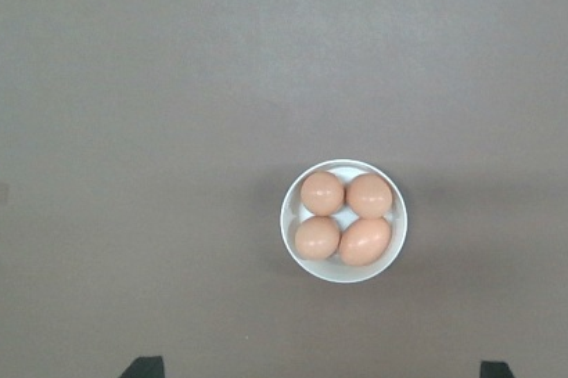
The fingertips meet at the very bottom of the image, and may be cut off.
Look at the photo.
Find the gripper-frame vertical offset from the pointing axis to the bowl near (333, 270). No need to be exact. Down by 7 cm.
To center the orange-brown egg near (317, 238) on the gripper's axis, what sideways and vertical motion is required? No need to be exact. Left by 3 cm / down by 3 cm.
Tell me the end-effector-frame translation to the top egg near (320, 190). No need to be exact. Left by 2 cm / up by 1 cm / forward by 33 cm.
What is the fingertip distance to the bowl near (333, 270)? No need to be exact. 35 cm.
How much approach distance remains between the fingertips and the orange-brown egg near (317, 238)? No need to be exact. 33 cm.
